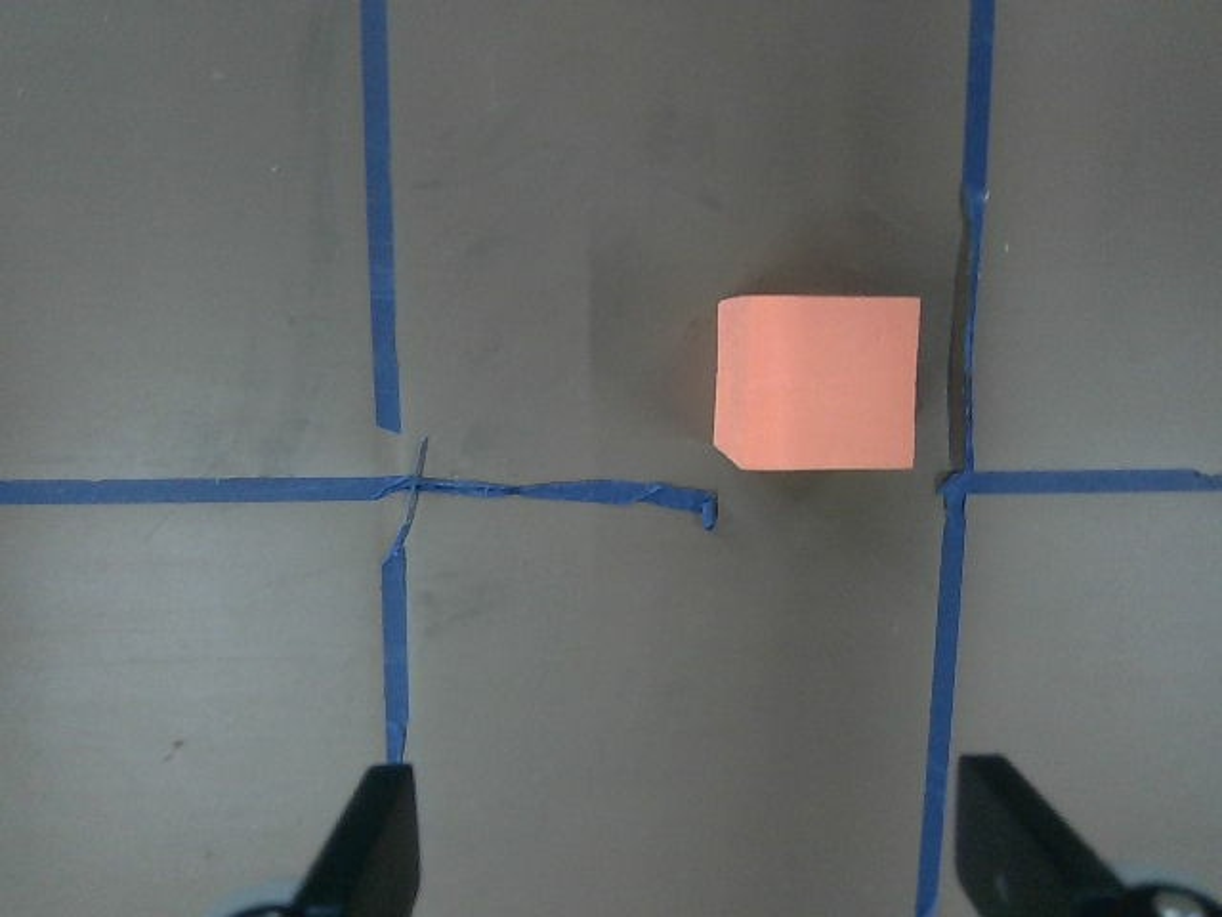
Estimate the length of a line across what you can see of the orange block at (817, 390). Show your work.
Real span ≈ 5.9 cm
Edges: (817, 297), (817, 469)
Span in pixels = 469 - 297 = 172 px
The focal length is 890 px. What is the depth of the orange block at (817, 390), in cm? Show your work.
Distance from the camera = focal length × real span / span in pixels = 890 × 5.9 / 172 = 30.5 cm
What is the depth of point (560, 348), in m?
0.358
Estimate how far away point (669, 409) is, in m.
0.365
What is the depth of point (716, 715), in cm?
38.7
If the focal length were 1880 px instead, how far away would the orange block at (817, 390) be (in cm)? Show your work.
Distance from the camera = focal length × real span / span in pixels = 1880 × 5.9 / 172 = 64.5 cm
